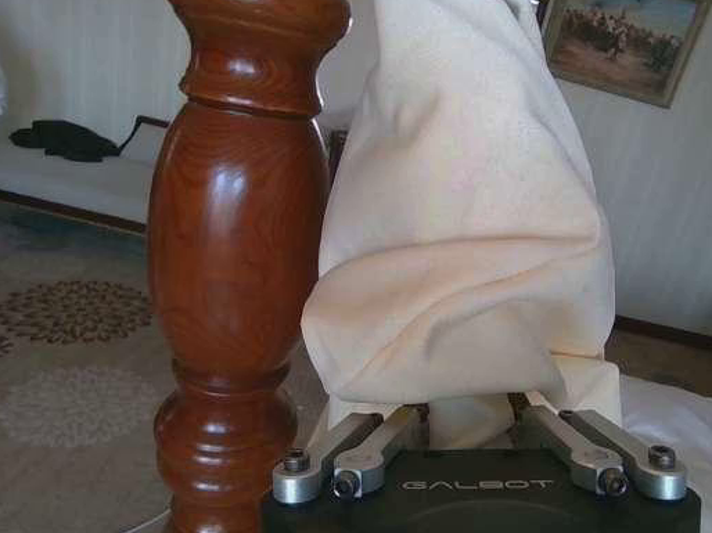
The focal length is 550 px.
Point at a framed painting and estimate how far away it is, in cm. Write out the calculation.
Pixel: (625, 26)
Endpoints: (553, 10), (691, 53)
Size in pixels = sqrt((691 - 553)^2 + (53 - 10)^2) = 145 px
Physical size ≈ 80.8 cm
Distance = focal length * physical size / size in pixels = 550 * 80.8 / 145 = 306.5 cm
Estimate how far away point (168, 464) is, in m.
0.281
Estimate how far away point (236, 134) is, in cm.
21.9
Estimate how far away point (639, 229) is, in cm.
338.5
